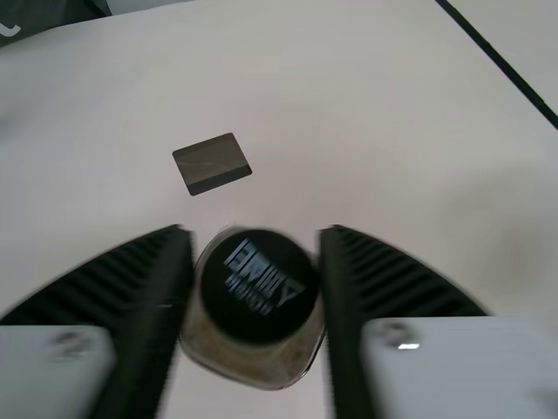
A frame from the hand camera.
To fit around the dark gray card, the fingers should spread 61 mm.
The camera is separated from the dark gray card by 319 mm.
